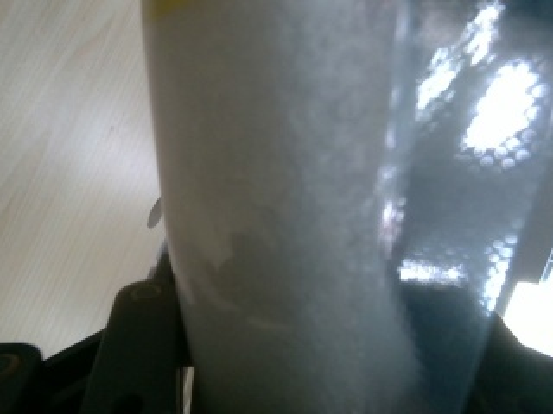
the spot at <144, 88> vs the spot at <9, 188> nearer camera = the spot at <9, 188>
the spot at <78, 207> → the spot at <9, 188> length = 8.8 cm
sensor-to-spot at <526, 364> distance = 6.7 cm
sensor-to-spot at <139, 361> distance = 5.9 cm
